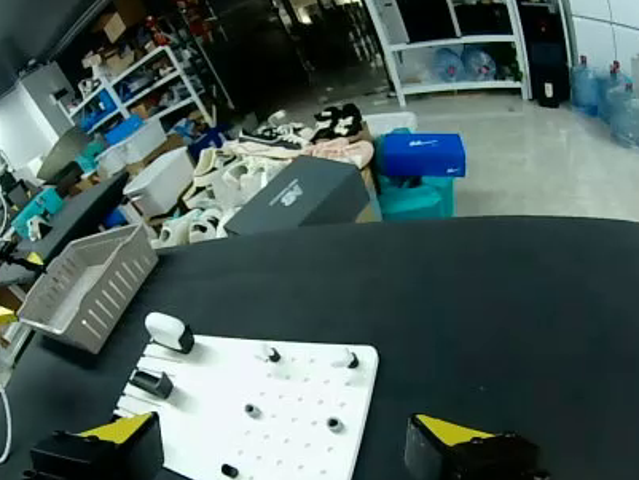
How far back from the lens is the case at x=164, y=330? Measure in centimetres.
33.3 cm
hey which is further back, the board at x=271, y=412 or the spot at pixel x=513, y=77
the spot at pixel x=513, y=77
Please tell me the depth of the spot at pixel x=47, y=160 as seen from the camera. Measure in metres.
3.138 m
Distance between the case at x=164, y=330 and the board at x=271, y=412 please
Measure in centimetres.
15.6 cm
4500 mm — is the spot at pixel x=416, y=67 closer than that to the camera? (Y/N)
Y
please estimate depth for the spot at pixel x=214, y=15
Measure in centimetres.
321.1 cm
